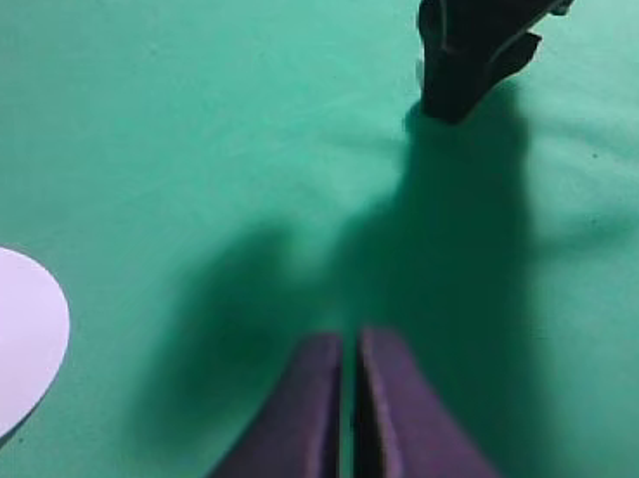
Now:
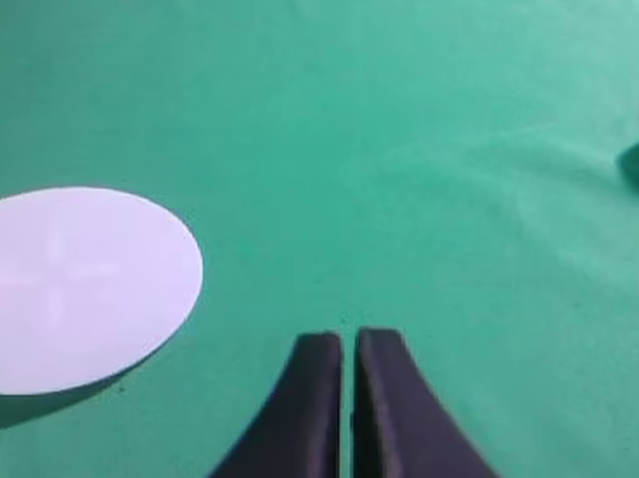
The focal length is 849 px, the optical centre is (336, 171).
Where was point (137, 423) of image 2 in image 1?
[43, 469]
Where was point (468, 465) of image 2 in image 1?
on the gripper
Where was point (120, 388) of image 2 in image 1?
[19, 439]
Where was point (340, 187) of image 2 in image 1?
[179, 195]
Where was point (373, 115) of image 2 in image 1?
[196, 110]
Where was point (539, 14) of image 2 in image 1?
out of view
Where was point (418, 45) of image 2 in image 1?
[226, 22]
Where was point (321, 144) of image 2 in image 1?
[154, 151]
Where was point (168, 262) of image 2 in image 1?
[36, 307]
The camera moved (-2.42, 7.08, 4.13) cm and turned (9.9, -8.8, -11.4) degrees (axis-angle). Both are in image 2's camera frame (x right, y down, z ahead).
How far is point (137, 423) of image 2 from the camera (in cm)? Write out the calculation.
In image 1: (43, 469)
Lens distortion: small
Without the rotation = (43, 469) rotated by (-9.9, 8.8, 11.4) degrees = (98, 572)
Shift in y = 572 − 423 = 149 px
Pixels from centre = 572 − 171 = 401 px
Depth = (focal length × move down − pixels from centre × move ahead) ÷ shift = (849 × 7.08 − 401 × 4.13) ÷ 149 = (6010.92 − 1656.13) ÷ 149 = 4354.79 ÷ 149 = 29.2 cm
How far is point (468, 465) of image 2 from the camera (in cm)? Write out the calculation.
In image 1: it moves with the camera, so can't triangulate
Depth by eye ≈ 8.4 cm
